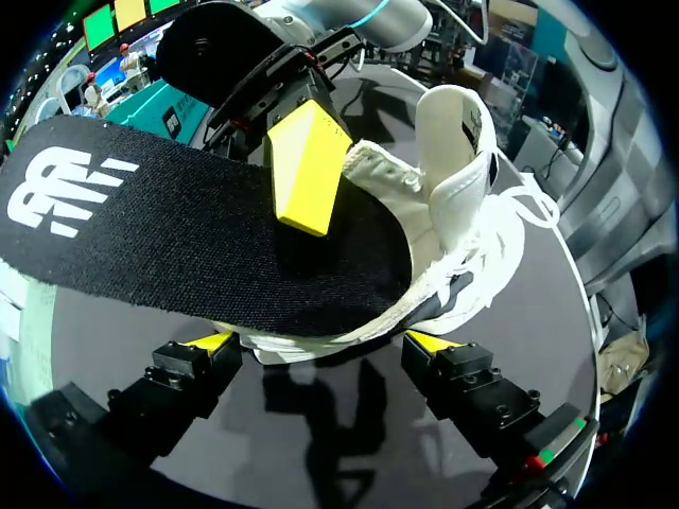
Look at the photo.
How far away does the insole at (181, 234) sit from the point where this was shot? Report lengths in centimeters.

Roughly 6.0 centimeters

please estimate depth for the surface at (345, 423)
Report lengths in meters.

Roughly 0.144 meters

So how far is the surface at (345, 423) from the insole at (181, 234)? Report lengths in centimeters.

Roughly 17.6 centimeters

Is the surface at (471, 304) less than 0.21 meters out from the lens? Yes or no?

Yes

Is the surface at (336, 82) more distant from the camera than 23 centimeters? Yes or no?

Yes

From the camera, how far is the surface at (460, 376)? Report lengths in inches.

Roughly 2.5 inches

